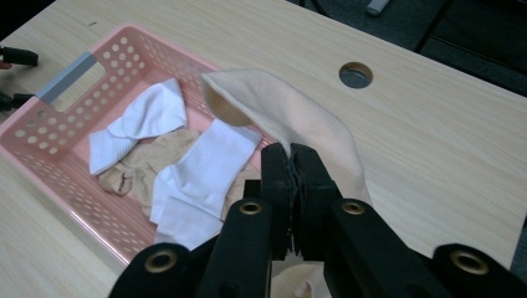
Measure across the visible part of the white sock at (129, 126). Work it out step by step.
Real size ≈ 13.7 cm
Opposite edges: (91, 148), (182, 97)
Apparent size = sqrt((182 - 91)^2 + (148 - 97)^2) = 104 px
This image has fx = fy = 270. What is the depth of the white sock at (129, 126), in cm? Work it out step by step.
Depth = focal length * real size / apparent size = 270 * 13.7 / 104 = 35.6 cm
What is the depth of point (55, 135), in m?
0.341
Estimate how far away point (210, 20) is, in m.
0.457
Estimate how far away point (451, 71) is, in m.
0.388
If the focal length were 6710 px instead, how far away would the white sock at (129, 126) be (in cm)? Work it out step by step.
Depth = focal length * real size / apparent size = 6710 * 13.7 / 104 = 883.9 cm
